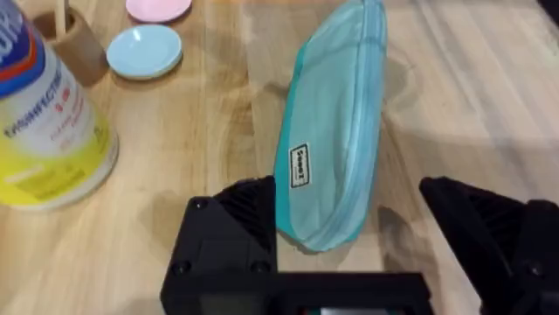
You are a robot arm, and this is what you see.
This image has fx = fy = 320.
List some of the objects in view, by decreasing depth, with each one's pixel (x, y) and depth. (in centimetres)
1. light blue plate: [146, 52], 34.7 cm
2. wooden cup: [78, 48], 30.5 cm
3. yellow disinfecting wipes canister: [56, 146], 22.2 cm
4. teal pencil case: [325, 164], 21.4 cm

